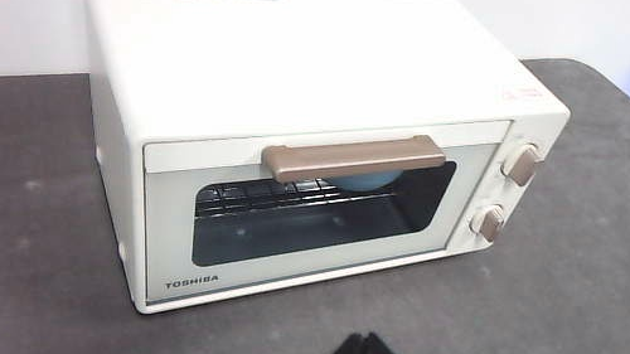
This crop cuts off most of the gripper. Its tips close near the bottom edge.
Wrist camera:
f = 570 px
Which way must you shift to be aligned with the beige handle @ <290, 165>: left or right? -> left
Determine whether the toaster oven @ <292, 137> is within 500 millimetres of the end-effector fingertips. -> Yes.
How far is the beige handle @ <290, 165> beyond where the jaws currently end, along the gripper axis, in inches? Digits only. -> 9.7
